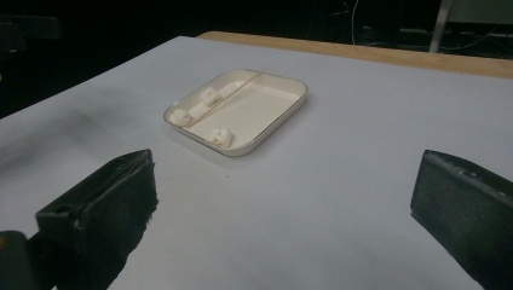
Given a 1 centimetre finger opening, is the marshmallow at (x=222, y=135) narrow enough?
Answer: No.
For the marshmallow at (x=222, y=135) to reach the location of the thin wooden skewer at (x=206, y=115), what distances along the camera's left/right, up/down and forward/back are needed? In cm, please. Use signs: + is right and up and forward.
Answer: [-2.9, +3.0, +6.3]
